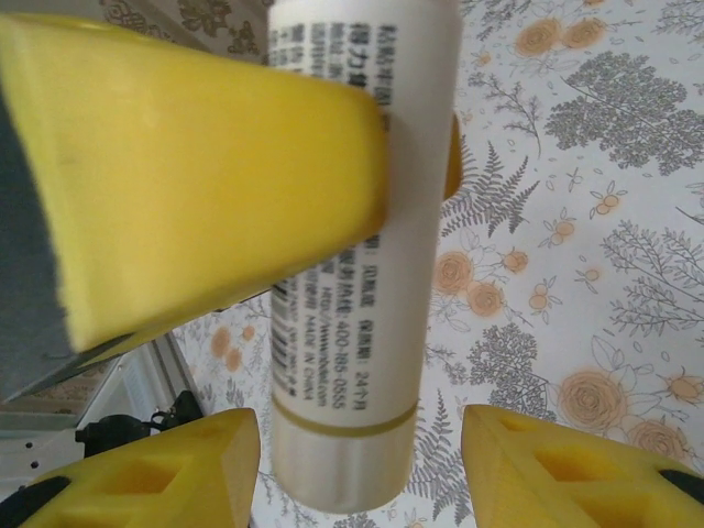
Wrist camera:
The depth of the spot at (273, 353) is 2.6 inches.
Looking through the camera, the spot at (661, 125) is about 12.3 inches away.
The image puts the spot at (542, 174) at a depth of 14.1 inches.
The spot at (556, 141) and the spot at (513, 418) differ in depth, and the closer of them is the spot at (513, 418).
Measured in 3D, the distance from the spot at (661, 125) to the spot at (422, 186) is 13.8 inches.
In this photo, of the spot at (437, 330) and the spot at (422, 186), the one closer to the camera is the spot at (422, 186).
